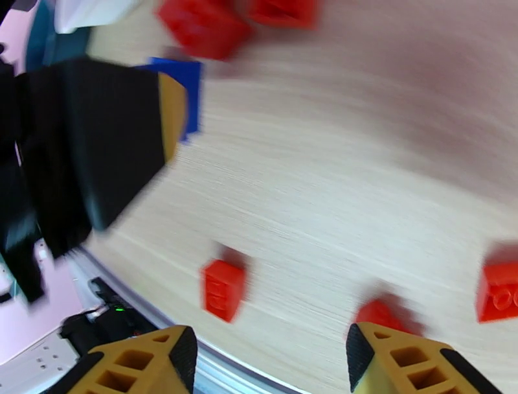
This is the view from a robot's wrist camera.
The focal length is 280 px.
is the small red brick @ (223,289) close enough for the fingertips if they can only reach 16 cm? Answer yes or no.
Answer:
Yes
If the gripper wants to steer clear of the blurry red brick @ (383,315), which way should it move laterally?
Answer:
Left
